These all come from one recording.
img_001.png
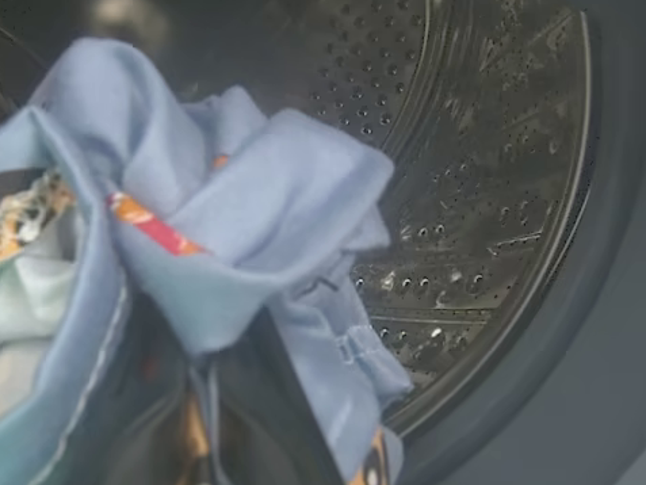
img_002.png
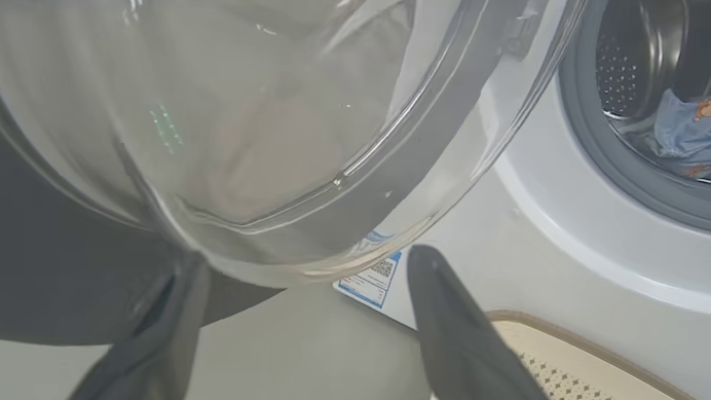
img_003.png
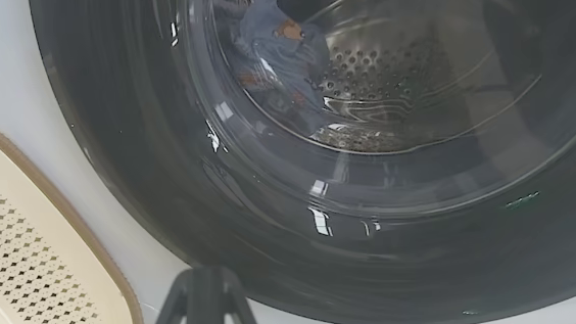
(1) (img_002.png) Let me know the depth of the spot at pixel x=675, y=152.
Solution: 49.8 cm.
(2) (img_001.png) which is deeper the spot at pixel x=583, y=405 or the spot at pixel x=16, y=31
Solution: The spot at pixel x=16, y=31.
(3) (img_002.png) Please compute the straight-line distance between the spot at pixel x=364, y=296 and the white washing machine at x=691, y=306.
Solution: 35.4 cm.
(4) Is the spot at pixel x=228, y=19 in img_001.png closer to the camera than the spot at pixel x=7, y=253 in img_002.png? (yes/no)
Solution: No.
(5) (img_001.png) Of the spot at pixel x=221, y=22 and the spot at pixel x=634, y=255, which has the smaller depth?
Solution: The spot at pixel x=634, y=255.
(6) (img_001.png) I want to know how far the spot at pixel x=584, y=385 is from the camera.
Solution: 23.0 cm.
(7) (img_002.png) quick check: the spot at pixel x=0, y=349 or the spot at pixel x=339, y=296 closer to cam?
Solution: The spot at pixel x=0, y=349.
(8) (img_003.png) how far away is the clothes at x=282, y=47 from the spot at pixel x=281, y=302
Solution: 22.3 cm.
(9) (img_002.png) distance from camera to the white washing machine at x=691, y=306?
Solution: 49.4 cm.
